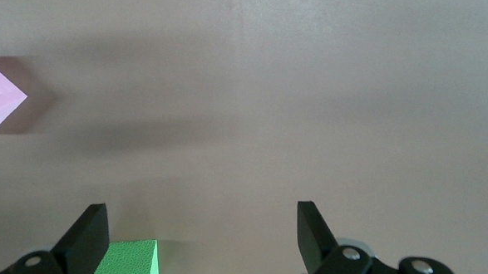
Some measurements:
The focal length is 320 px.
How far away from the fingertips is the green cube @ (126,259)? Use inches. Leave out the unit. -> 9.7
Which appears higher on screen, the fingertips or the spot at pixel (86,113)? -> the spot at pixel (86,113)
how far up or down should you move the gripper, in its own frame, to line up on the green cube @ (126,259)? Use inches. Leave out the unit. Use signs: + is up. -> -5.8
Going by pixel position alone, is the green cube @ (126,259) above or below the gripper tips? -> below
